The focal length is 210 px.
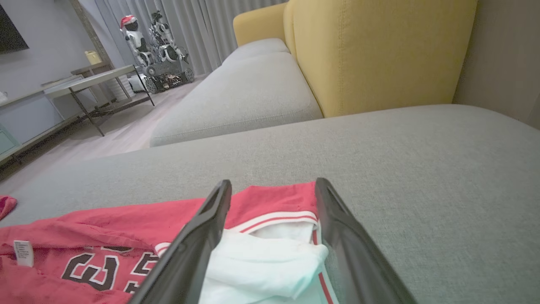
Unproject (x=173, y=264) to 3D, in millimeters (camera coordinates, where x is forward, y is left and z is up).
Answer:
(64, 30, -29)

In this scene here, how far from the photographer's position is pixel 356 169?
266mm

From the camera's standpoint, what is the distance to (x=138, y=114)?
2.210 m

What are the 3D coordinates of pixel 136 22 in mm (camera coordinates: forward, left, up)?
(2918, 1937, 2131)

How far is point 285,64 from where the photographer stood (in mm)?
1038

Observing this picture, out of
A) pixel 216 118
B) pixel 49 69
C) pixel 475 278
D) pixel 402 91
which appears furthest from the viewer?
pixel 49 69

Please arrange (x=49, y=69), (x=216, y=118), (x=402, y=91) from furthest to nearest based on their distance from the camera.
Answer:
1. (x=49, y=69)
2. (x=216, y=118)
3. (x=402, y=91)

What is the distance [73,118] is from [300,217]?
9.627 ft

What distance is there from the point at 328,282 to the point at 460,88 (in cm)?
58.9

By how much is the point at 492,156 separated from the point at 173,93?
10.194 ft

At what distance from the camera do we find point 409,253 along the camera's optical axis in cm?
17.4

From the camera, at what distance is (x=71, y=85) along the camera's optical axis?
5.399ft

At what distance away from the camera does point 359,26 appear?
1.364 ft

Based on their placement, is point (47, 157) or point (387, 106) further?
point (47, 157)

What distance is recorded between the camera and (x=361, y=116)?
406 mm

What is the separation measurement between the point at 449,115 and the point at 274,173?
33.3 cm

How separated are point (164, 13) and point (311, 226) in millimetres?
4055

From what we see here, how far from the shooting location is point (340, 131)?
36.0 centimetres

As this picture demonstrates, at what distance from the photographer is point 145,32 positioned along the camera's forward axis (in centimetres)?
316.1

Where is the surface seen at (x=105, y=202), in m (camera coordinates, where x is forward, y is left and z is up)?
(0.313, 0.252, -0.051)

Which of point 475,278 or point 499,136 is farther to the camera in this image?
point 499,136

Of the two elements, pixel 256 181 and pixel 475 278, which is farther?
pixel 256 181

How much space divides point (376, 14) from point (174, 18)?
12.182 feet
